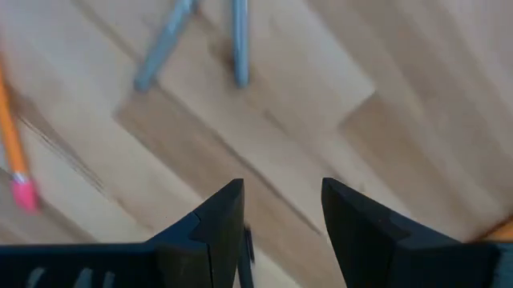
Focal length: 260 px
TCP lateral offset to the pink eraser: left 175 millimetres
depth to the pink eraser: 179 millimetres
